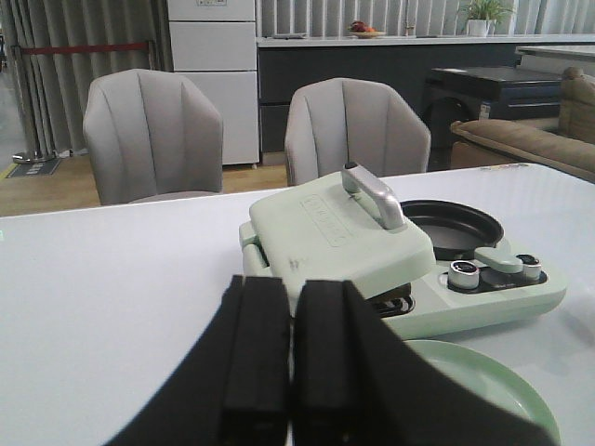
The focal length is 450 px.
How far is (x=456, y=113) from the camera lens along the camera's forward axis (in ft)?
7.46

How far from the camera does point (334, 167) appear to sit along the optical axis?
4.977 ft

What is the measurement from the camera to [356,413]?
0.08m

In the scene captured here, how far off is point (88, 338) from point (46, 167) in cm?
357.8

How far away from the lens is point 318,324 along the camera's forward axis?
97mm

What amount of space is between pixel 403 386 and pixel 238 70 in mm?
3362

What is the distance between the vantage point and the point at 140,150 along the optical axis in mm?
1707

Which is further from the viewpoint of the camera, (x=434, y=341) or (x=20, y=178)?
(x=20, y=178)

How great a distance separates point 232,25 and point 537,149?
7.325 ft

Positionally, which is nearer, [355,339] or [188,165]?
[355,339]

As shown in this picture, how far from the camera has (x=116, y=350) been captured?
51.5cm

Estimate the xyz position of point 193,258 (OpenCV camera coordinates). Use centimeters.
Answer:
(-16.2, 8.8, 70.9)

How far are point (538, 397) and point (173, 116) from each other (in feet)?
5.13

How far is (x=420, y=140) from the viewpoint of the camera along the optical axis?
145.2cm

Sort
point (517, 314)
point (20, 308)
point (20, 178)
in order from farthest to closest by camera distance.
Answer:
point (20, 178)
point (20, 308)
point (517, 314)

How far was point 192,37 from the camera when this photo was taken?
312.1 centimetres

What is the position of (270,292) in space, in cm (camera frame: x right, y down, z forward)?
(-0.7, 2.1, 10.6)

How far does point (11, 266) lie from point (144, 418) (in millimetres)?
745

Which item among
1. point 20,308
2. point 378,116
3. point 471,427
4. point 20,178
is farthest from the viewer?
point 20,178

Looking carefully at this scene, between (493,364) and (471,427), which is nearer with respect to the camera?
(471,427)

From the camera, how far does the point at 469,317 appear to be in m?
0.50

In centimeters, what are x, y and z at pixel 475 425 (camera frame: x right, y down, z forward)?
(2.4, 3.0, 6.1)

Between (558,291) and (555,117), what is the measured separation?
74.38 inches
